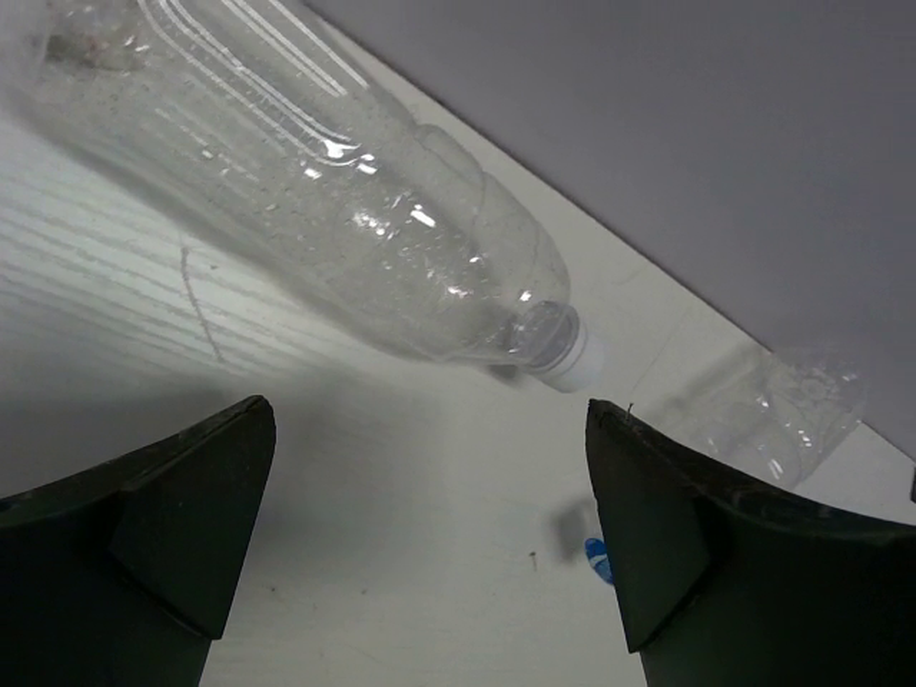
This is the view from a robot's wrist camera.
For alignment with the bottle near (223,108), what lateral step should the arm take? Left 7 cm
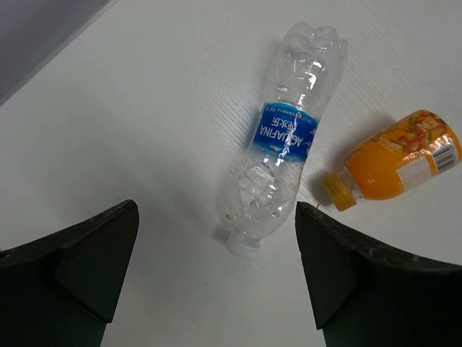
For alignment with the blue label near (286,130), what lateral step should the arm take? Right 6 cm
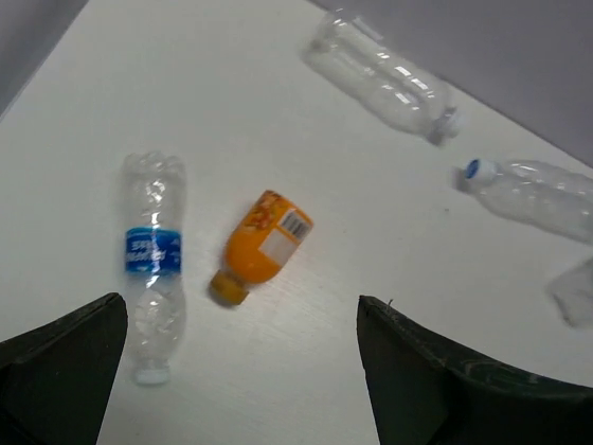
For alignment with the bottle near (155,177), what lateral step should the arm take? Left 10 cm
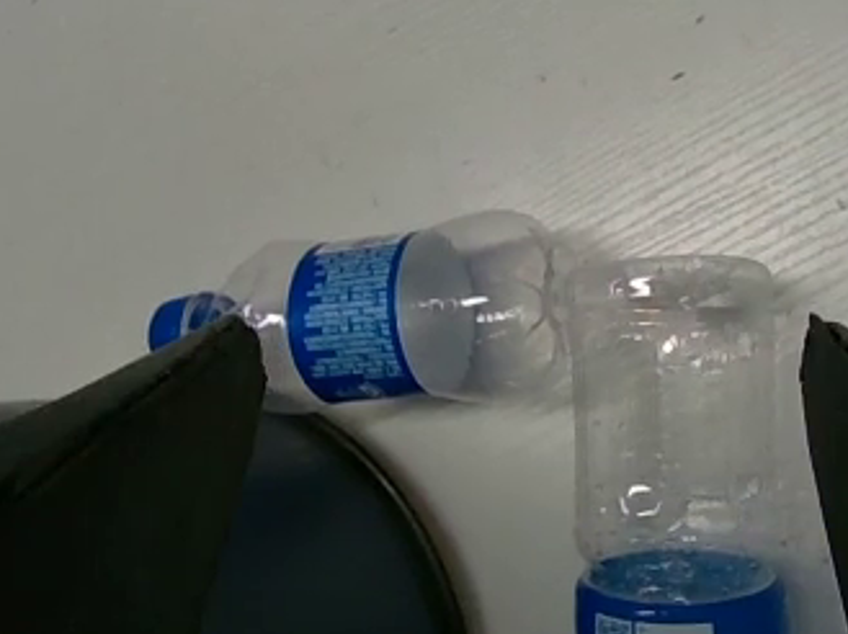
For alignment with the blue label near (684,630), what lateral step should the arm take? Right 4 cm
